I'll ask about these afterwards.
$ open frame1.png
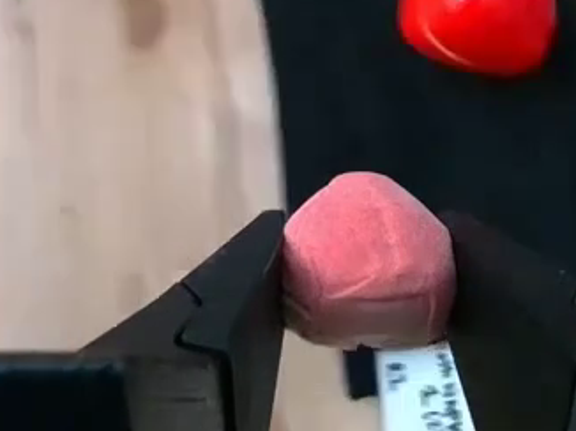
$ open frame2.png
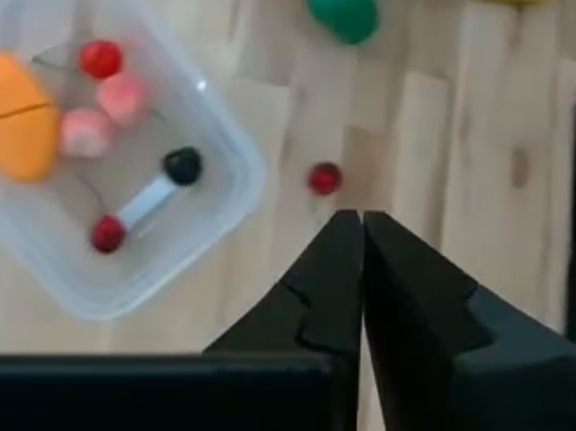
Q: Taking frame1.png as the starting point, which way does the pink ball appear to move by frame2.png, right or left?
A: Left.
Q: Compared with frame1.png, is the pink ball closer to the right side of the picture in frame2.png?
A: No.
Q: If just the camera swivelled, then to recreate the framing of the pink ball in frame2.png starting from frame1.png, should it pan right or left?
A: Right.
